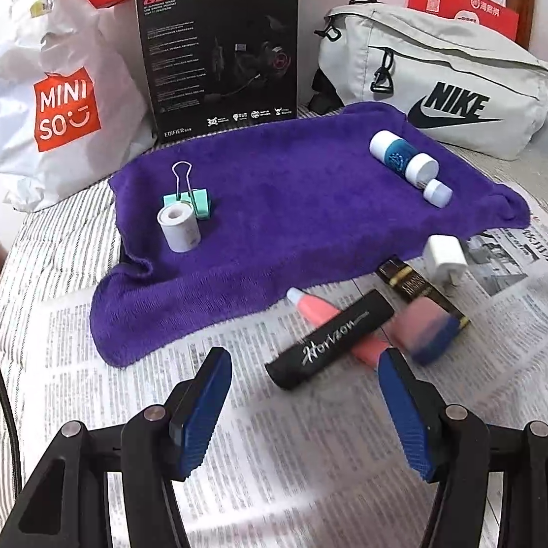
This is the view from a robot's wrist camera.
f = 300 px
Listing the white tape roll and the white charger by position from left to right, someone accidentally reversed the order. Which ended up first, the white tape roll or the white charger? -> the white charger
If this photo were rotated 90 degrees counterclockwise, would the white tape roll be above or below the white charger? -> below
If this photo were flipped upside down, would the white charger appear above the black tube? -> no
